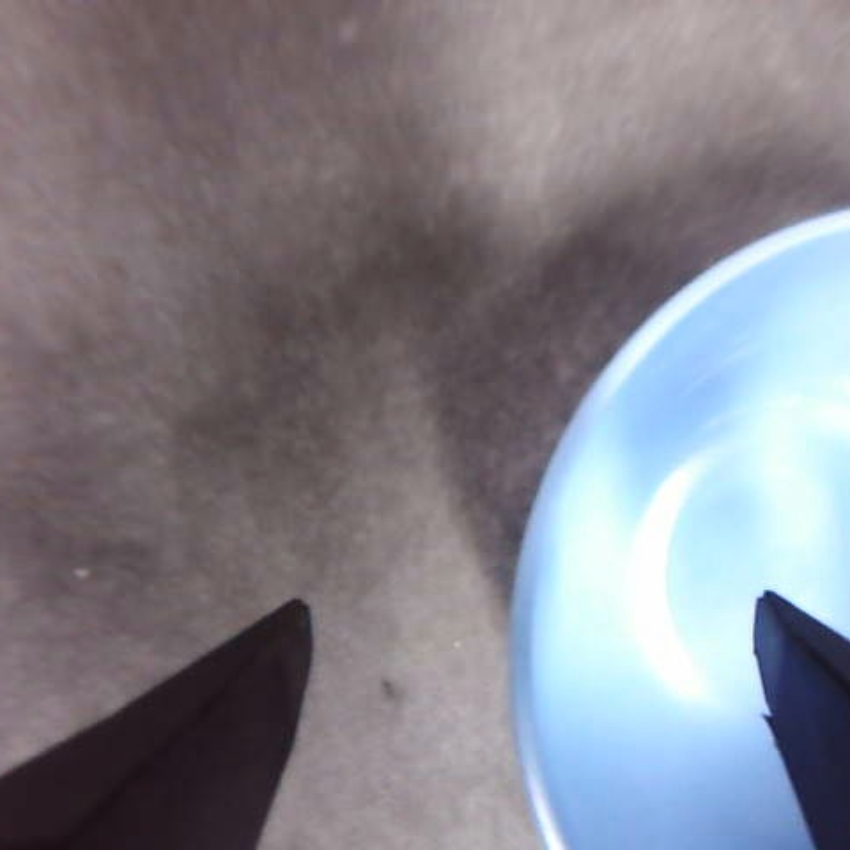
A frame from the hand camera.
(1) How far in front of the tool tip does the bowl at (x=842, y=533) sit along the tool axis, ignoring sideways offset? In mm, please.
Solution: 46 mm.
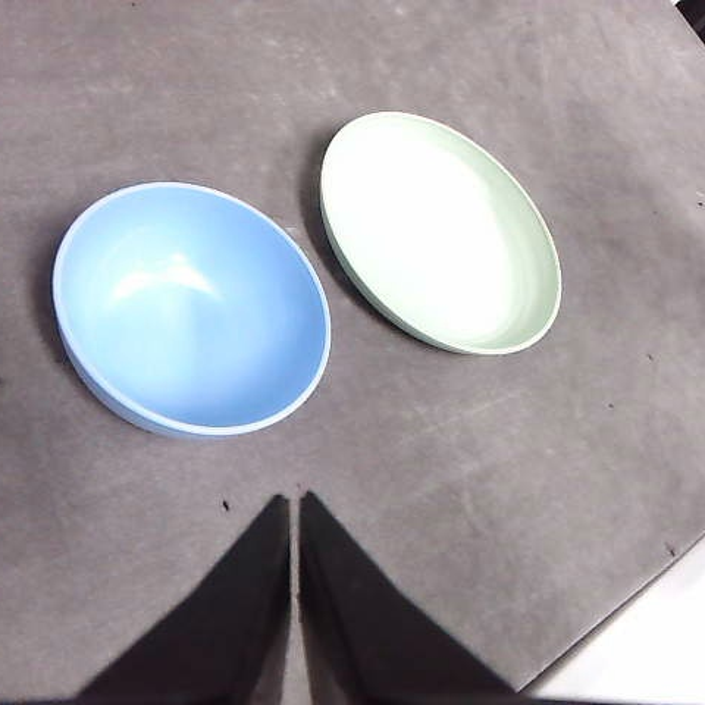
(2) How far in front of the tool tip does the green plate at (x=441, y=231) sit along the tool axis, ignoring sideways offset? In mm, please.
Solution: 397 mm.
